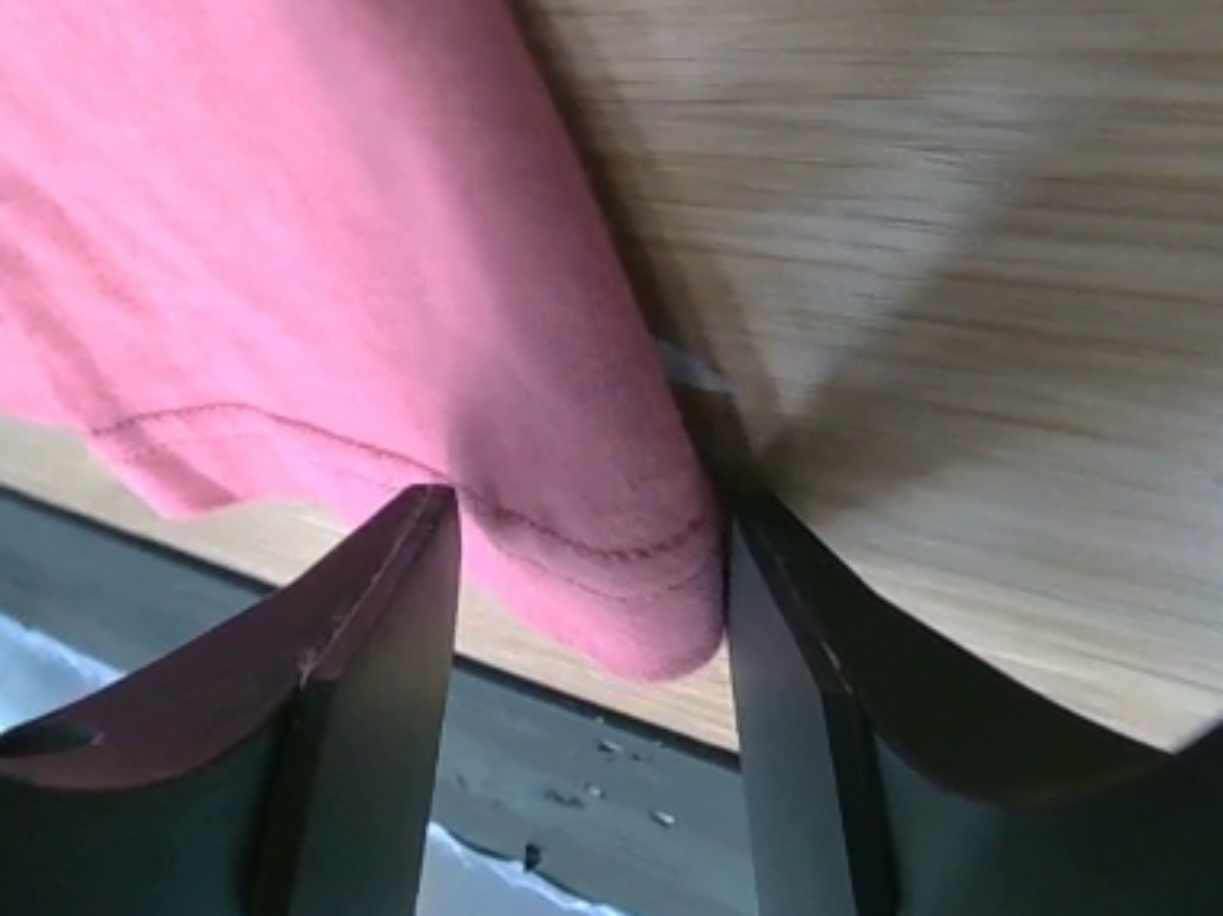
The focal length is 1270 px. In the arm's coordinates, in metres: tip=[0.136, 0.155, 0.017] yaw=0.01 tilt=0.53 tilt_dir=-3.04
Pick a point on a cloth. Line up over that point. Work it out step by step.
Cloth: at (40, 17)
Spot straight below the gripper: (584, 509)
Gap right in the image ≈ -0.072 m
Gap up in the image ≈ 0.042 m
Image right, in the arm's axes = (cos(yaw), sin(yaw)) = (cos(0.01), sin(0.01)) = (1.000, 0.010)
Image up, in the arm's axes = (-sin(yaw), cos(yaw)) = (-0.010, 1.000)
Move = gap right × image right + gap up × image up = -0.072 × (1.000, 0.010) + 0.042 × (-0.010, 1.000) = (-0.072, 0.041) m
Goal = tip + move = (0.136, 0.155) + (-0.072, 0.041) = (0.064, 0.196) m
Distance to move = √((-0.072)² + 0.041²) = 0.083 m
Already lined up (within 0.02 m)? 0.083 ≥ 0.02, so no
